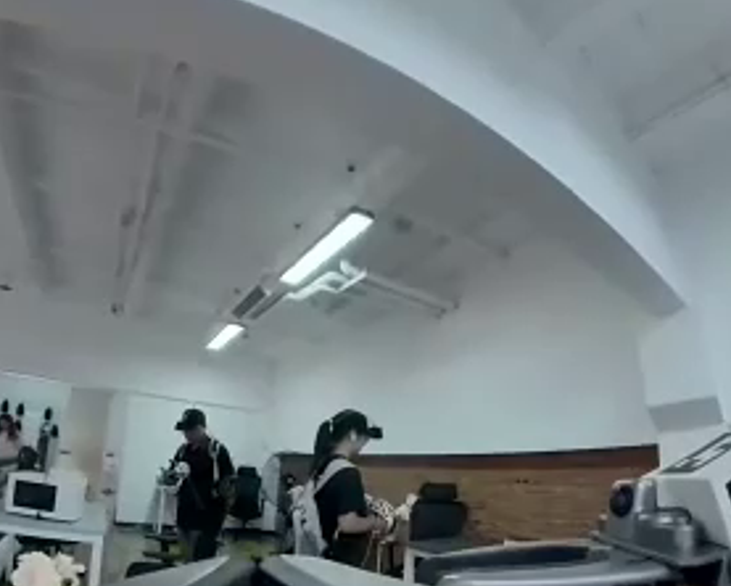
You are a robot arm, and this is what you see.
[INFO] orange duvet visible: false
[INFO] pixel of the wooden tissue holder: not visible
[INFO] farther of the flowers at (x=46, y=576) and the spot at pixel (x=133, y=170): the spot at pixel (x=133, y=170)
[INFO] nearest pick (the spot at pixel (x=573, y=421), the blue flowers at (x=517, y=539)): can't see any blue flowers
